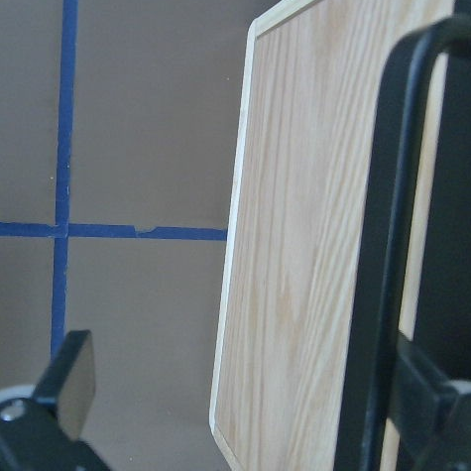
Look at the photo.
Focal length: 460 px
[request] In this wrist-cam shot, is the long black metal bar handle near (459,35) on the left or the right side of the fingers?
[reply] right
